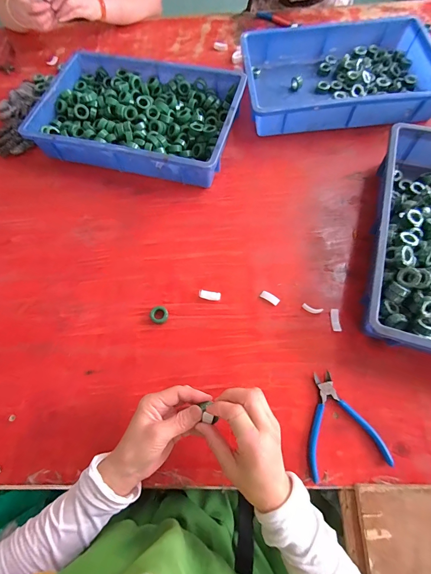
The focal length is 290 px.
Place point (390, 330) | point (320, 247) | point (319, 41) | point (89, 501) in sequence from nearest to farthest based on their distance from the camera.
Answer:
point (89, 501), point (390, 330), point (320, 247), point (319, 41)

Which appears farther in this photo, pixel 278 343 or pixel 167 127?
pixel 167 127

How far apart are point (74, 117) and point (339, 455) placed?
84.5 centimetres

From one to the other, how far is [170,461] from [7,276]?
0.460 m

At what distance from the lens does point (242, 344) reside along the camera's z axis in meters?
0.488

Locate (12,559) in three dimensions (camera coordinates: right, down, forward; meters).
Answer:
(-0.217, 0.292, 0.307)

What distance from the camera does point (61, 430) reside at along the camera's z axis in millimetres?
447

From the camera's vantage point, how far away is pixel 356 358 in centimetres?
47.6

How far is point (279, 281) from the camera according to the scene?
53.4cm

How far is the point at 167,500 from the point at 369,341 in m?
0.408

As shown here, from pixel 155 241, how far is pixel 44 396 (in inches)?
13.14

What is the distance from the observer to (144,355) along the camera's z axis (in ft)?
1.596

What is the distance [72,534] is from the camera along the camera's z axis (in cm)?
31.7

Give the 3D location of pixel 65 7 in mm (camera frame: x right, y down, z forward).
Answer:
(-378, -705, 723)

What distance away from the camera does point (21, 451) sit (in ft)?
1.444

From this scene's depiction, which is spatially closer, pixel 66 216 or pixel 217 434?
pixel 217 434

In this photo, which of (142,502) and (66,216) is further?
(66,216)

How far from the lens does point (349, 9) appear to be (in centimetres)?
84.3

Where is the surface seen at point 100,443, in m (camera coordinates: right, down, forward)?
(-0.177, 0.240, 0.439)

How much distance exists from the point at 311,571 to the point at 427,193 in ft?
1.986

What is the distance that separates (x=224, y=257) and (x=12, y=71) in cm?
85.2

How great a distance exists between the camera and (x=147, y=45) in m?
0.831

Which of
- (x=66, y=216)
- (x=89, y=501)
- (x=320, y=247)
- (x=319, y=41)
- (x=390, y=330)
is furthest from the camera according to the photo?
(x=319, y=41)
